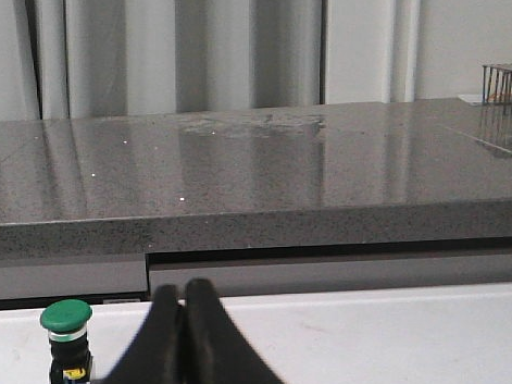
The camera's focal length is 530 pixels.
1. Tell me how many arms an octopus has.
An octopus has eight arms.
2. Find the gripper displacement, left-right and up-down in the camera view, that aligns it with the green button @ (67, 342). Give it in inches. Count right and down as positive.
(-3.4, +7.2)
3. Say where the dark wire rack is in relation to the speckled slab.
The dark wire rack is on top of the speckled slab, at its right end.
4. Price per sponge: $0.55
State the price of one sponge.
$0.55 per sponge
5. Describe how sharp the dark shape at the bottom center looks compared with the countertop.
The dark shape at the bottom center is blurry, while the countertop looks fairly sharp.
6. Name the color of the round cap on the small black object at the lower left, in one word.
Green
